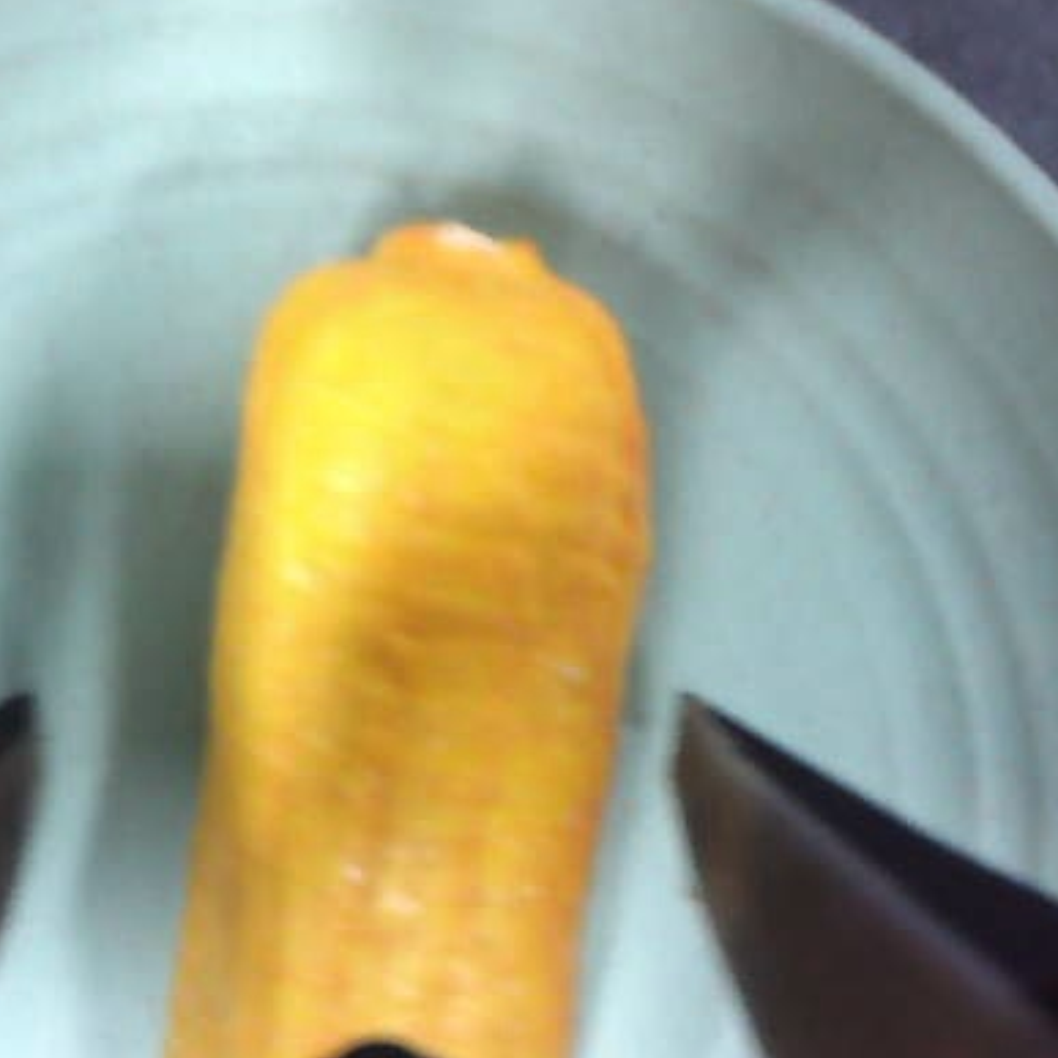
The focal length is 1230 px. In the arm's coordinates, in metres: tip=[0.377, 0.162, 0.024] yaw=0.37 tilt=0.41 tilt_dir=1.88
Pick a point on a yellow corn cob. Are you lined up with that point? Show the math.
Yellow corn cob: at (438, 553)
Spot straight below the gripper: (359, 725)
Error right in the picture ≈ 0.005 m
Error up in the picture ≈ 0.019 m
Picture right, in the arm's axes = (cos(yaw), sin(yaw)) = (cos(0.37), sin(0.37)) = (0.932, 0.362)
Picture up, in the arm's axes = (-sin(yaw), cos(yaw)) = (-0.362, 0.932)
Move = error right × picture right + error up × picture up = 0.005 × (0.932, 0.362) + 0.019 × (-0.362, 0.932) = (-0.002, 0.020) m
Target = tip + move = (0.377, 0.162) + (-0.002, 0.020) = (0.375, 0.182) m
Length of the move = √((-0.002)² + 0.020²) = 0.02010 m
Lined up (within 0.02 m)? 0.02010 ≥ 0.02, so no
